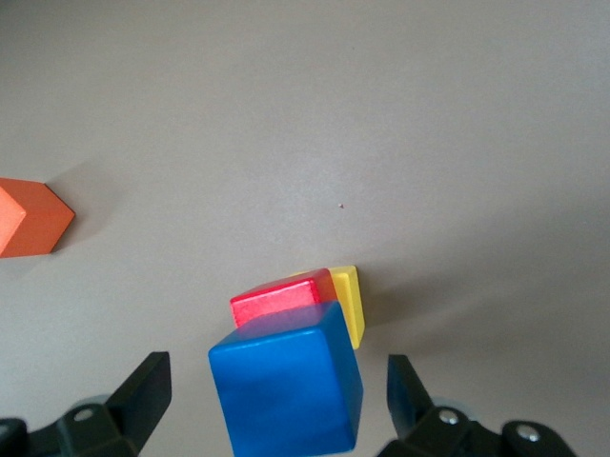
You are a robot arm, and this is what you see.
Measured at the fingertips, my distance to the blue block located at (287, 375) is 24 millimeters.
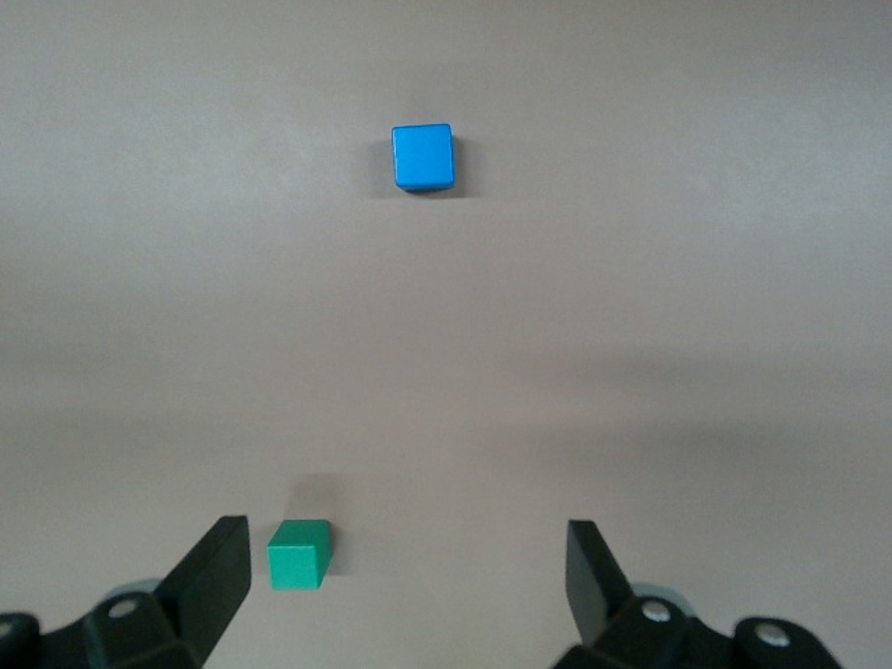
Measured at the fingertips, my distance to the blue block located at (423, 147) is 363 millimeters.
